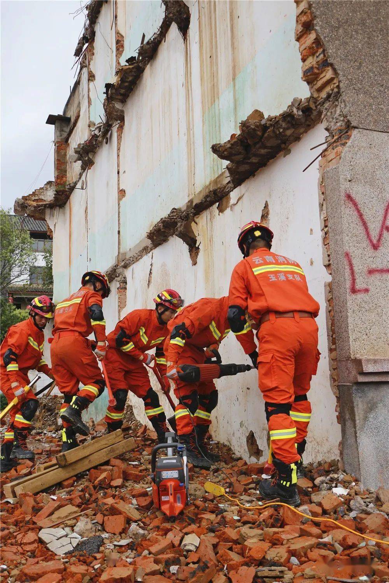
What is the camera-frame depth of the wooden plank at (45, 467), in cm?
490.6
